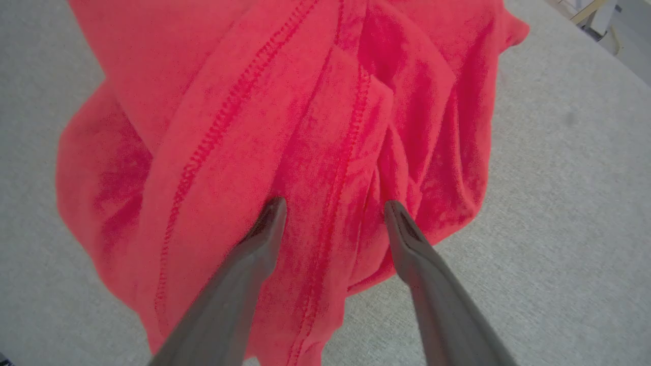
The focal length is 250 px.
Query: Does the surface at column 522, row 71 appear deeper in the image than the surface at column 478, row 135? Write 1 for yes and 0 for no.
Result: 1
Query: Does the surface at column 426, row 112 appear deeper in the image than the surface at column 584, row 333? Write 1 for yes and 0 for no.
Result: 0
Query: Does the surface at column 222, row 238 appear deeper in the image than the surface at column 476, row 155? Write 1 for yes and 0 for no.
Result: 0
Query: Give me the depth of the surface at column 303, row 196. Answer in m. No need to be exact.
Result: 0.10 m
